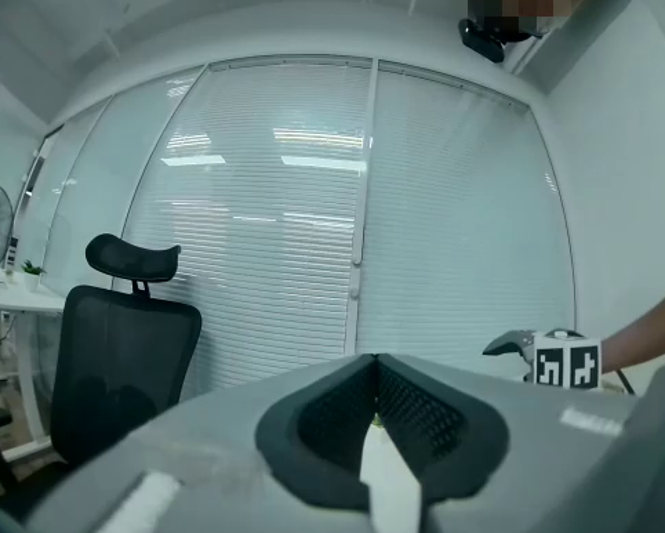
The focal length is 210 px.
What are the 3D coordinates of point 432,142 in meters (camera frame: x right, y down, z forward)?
(0.408, -0.516, 0.712)

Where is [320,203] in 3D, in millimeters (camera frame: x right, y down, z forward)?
(-45, -222, 719)

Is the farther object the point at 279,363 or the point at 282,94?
the point at 282,94

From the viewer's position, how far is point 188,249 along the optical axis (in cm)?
73.0

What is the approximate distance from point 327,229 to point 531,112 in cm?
135.1

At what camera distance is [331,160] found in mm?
731

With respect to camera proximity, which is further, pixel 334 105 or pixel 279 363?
pixel 334 105

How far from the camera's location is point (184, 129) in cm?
77.8

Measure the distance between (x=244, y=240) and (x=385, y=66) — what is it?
3.571 ft

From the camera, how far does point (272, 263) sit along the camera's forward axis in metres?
0.71

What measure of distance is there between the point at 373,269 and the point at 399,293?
120mm

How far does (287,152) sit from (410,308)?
29.18 inches

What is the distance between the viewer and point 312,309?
69.1 cm

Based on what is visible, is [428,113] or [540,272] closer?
[540,272]

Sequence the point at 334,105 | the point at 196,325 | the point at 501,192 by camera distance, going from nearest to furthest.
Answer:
the point at 196,325 → the point at 501,192 → the point at 334,105

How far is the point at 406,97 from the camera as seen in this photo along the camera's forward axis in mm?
743

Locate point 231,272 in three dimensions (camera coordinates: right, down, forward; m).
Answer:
(-0.359, 0.026, 0.721)

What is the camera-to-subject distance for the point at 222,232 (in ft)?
2.41

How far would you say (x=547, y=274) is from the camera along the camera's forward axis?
61.5 centimetres

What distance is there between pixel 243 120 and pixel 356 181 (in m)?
0.59

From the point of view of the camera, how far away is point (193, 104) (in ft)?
2.61

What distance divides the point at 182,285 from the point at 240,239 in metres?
0.29

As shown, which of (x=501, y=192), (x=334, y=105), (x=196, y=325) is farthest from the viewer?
(x=334, y=105)
